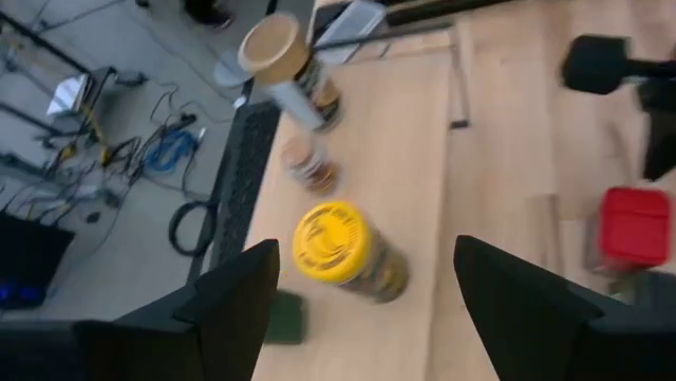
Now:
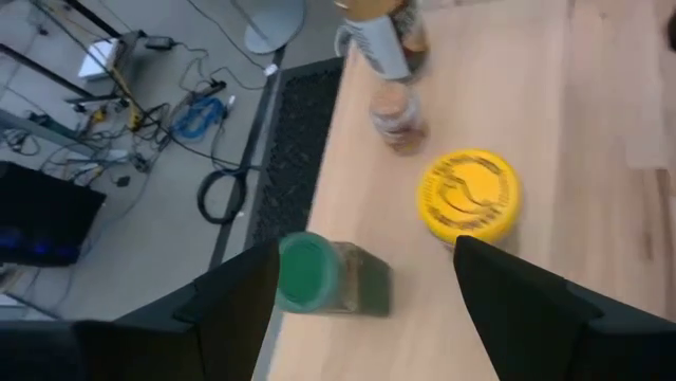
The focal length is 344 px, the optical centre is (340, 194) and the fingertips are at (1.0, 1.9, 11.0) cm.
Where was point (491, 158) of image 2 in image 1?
[348, 207]
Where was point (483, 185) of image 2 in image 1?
[338, 232]
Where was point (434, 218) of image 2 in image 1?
[303, 263]
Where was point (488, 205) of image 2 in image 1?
[344, 248]
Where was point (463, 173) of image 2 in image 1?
[324, 222]
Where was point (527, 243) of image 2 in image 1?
[416, 274]
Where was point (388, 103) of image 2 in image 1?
[294, 156]
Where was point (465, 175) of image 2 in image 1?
[325, 224]
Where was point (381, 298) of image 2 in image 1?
[295, 329]
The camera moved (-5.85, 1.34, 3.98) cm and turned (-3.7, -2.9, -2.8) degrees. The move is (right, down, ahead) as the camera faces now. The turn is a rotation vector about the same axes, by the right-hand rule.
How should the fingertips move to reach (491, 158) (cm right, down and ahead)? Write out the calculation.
Match in image 1: (348, 207)
Lens distortion: small
Corrected for the turn = (348, 207) rotated by (3.7, 2.9, 2.8) degrees = (365, 186)
Parallax in x = 365 - 491 = -126 px
Pixels from centre = 365 - 340 = 25 px
Depth = (focal length × move right - pixels from centre × move ahead) / parallax = (344 × (-5.85) - 25 × 3.98) / (-126) = (-2012.4 - 99.5) / (-126) = -2111.9 / (-126) = 16.8 cm
Right of the camera = (x - centre x) × depth / focal length = (491 - 340) × 16.8 / 344 = 7.4 cm
Down from the camera = (y - centre y) × depth / focal length = (158 - 194) × 16.8 / 344 = -1.8 cm
From the fingertips = (right, down, depth) - fingertips = (7.4, -1.8, 16.8) - (1.0, 1.9, 11.0) = (6.4, -3.7, 5.8) cm
Between the fingers? no
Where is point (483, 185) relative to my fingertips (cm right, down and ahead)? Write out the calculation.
Match in image 1: (338, 232)
Lens distortion: small
Corrected for the turn = (338, 232) rotated by (3.7, 2.9, 2.8) degrees = (354, 210)
Parallax in x = 354 - 483 = -129 px
Pixels from centre = 354 - 340 = 14 px
Depth = (focal length × move right - pixels from centre × move ahead) / parallax = (344 × (-5.85) - 14 × 3.98) / (-129) = (-2012.4 - 55.72) / (-129) = -2068.12 / (-129) = 16.0 cm
Right of the camera = (x - centre x) × depth / focal length = (483 - 340) × 16.0 / 344 = 6.7 cm
Down from the camera = (y - centre y) × depth / focal length = (185 - 194) × 16.0 / 344 = -0.4 cm
From the fingertips = (right, down, depth) - fingertips = (6.7, -0.4, 16.0) - (1.0, 1.9, 11.0) = (5.7, -2.3, 5.0) cm
Between the fingers? no
